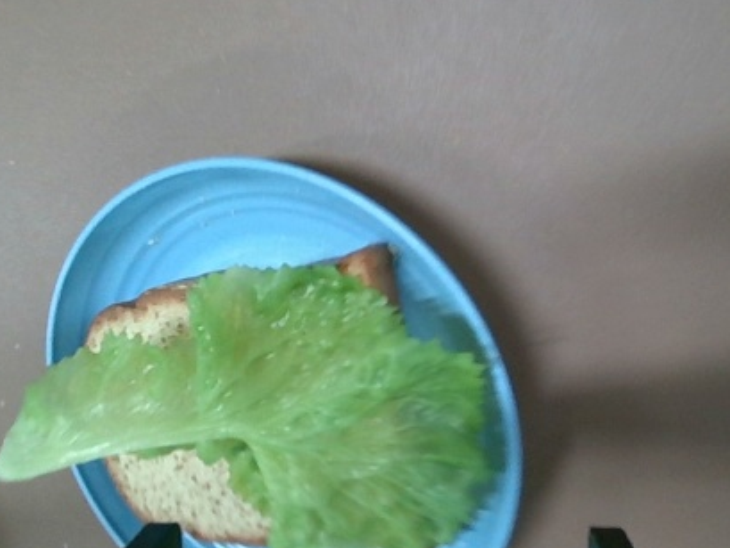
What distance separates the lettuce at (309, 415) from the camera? 0.211 m.
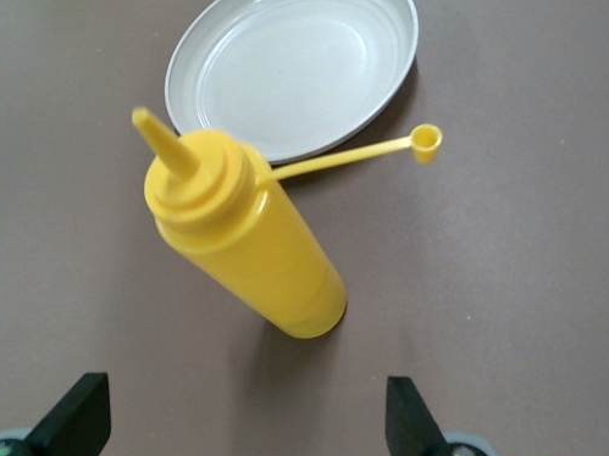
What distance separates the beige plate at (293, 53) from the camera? 0.368 m.
